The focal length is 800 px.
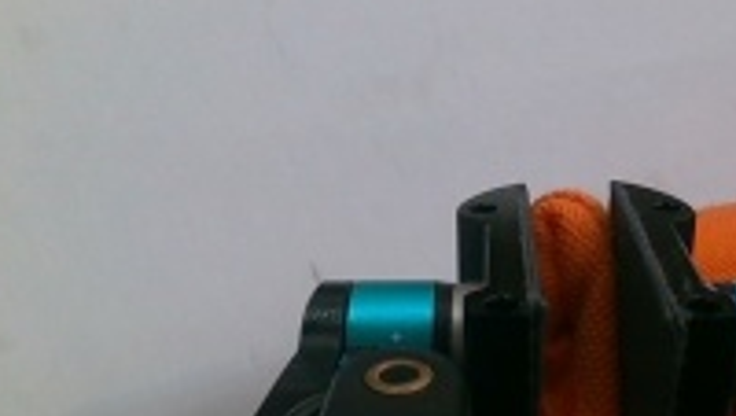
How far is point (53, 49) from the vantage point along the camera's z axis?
20.5 centimetres

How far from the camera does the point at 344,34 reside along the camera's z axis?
0.752 ft

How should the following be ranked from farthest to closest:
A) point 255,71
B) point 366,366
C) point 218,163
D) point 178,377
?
1. point 255,71
2. point 218,163
3. point 178,377
4. point 366,366

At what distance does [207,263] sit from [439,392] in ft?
0.365

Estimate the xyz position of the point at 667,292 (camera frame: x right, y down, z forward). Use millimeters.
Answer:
(31, 9, 80)

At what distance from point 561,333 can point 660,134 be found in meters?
0.146

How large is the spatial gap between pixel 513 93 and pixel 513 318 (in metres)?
0.156

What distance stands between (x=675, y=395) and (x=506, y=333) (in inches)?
0.73

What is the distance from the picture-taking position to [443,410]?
67 mm

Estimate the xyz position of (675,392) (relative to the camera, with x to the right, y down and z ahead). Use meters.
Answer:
(0.031, 0.019, 0.077)

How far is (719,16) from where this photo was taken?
0.917 feet

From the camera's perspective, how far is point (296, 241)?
0.181m

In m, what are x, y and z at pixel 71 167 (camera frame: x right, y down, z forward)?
(-0.062, -0.008, 0.183)

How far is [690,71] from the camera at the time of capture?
9.96 inches

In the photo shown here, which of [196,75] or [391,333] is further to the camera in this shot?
[196,75]

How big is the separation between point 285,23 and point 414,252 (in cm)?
8.1

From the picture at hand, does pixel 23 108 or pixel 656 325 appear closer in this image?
pixel 656 325

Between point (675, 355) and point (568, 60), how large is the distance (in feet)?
0.592

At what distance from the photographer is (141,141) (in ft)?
0.628

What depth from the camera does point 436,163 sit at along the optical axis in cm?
20.4

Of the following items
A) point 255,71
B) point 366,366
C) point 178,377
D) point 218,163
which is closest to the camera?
point 366,366

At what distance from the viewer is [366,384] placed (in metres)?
0.071

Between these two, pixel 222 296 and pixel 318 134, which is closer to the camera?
pixel 222 296
